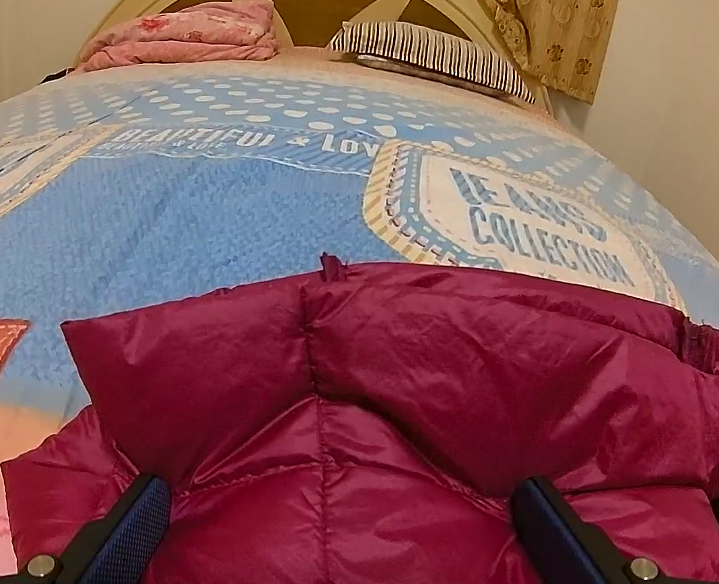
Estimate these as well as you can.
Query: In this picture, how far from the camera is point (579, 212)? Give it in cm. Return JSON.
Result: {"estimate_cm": 41.2}
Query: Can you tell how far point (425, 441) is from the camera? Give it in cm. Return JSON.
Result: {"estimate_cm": 9.7}
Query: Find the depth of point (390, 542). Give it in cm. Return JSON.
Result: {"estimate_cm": 7.8}
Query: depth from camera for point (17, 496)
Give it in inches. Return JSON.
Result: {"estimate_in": 3.2}
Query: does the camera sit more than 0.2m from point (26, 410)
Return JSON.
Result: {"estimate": false}
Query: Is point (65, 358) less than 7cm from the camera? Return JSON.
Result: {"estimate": false}
